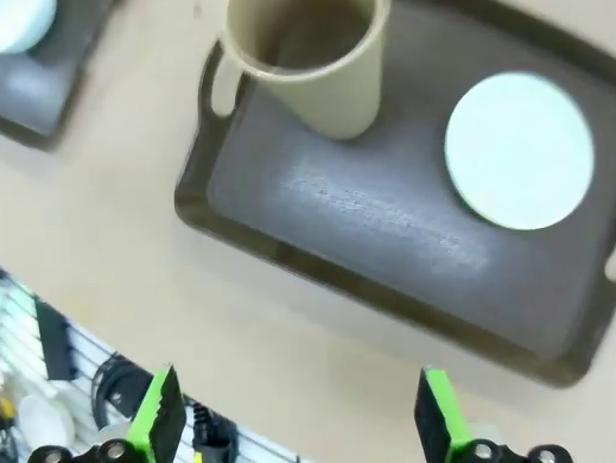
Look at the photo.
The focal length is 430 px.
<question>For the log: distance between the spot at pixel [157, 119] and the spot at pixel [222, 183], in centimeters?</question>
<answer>Approx. 10.3 cm</answer>
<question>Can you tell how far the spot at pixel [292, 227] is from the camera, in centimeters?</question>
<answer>Approx. 37.0 cm</answer>
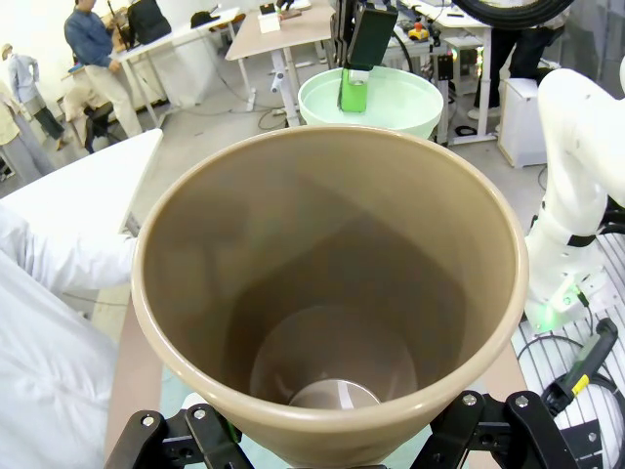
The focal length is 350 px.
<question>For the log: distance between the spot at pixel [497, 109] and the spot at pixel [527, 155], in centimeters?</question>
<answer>Approx. 68.4 cm</answer>
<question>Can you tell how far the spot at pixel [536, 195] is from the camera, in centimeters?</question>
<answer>Approx. 176.4 cm</answer>
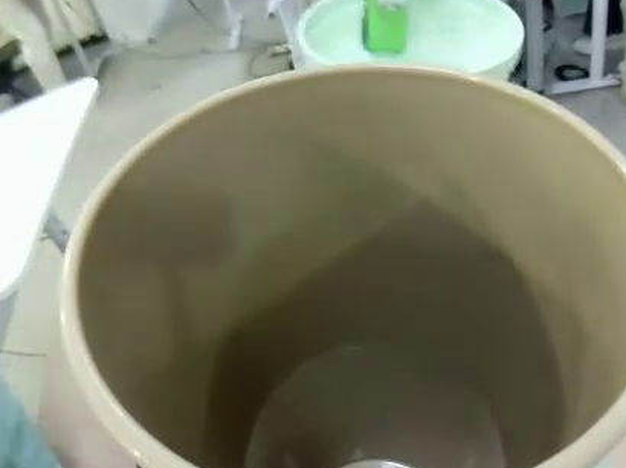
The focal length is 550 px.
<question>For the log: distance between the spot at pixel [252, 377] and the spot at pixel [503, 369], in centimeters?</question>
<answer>Approx. 6.6 cm</answer>
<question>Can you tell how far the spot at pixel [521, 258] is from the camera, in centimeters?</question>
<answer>Approx. 11.7 cm</answer>
